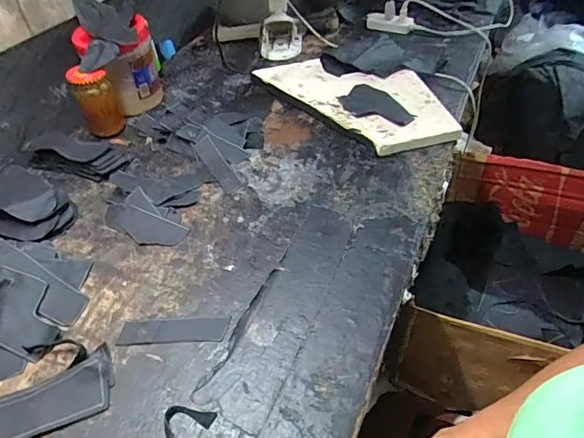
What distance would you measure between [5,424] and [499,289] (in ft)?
2.331

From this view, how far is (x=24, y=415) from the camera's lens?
43.2 centimetres

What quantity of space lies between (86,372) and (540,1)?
151.4cm

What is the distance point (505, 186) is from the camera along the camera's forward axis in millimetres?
813

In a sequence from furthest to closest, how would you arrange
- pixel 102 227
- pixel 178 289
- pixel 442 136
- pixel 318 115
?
pixel 318 115 > pixel 442 136 > pixel 102 227 > pixel 178 289

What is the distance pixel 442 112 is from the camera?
2.360 feet

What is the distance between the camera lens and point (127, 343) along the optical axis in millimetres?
488

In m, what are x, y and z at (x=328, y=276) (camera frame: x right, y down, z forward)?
(0.043, 0.067, 0.531)

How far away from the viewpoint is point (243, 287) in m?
0.527

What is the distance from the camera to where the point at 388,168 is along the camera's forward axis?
666 millimetres

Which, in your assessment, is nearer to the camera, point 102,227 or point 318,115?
point 102,227

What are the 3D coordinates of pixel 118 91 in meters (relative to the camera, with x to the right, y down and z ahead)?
(-0.298, -0.220, 0.774)

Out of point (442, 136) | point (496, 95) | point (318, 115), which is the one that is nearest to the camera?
point (442, 136)

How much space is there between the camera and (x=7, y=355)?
48.4 cm

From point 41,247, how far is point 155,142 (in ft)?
0.832

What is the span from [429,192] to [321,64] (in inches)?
14.15

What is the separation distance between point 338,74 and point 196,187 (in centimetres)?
35.3

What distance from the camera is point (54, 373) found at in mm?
472

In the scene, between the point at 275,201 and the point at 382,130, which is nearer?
the point at 275,201

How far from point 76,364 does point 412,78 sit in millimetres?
668

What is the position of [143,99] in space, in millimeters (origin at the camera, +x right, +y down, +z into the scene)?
(-270, -218, 817)

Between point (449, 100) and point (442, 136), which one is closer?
point (442, 136)

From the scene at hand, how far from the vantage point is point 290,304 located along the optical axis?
507 mm
